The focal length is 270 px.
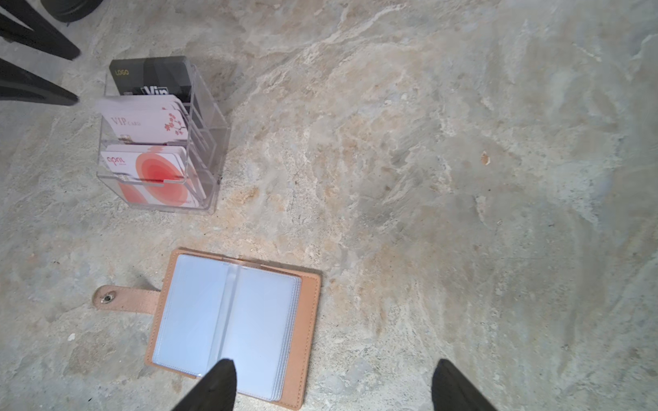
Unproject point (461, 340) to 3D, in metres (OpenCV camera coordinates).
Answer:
(0.106, 0.101, 0.216)

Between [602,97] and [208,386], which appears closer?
[208,386]

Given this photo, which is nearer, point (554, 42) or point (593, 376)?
point (593, 376)

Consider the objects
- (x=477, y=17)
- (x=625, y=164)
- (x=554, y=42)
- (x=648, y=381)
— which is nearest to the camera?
(x=648, y=381)

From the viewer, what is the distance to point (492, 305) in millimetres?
218

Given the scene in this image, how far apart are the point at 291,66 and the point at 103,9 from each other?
336 mm

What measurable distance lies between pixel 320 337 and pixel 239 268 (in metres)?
0.098

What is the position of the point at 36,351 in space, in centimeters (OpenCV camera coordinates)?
(-32.0, 14.8, 29.4)

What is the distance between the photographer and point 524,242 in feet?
0.738

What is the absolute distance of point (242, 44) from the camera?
34.3 cm

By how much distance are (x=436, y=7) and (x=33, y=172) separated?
1.745 feet

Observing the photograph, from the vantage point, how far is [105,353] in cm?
27.6

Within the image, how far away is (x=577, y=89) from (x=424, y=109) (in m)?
0.132

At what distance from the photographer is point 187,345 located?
0.832ft

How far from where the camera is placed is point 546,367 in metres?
0.200

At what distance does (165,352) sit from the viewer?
0.257m

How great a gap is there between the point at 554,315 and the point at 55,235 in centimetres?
52.1

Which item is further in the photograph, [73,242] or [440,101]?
[73,242]

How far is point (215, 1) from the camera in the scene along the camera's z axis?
37.4cm

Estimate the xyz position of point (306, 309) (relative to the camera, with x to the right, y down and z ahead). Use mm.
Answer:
(-20, 88, 243)

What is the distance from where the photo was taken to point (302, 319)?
24.1cm

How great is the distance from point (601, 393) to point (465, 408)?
214mm

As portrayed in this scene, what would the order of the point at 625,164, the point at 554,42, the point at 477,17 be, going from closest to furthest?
the point at 625,164
the point at 554,42
the point at 477,17
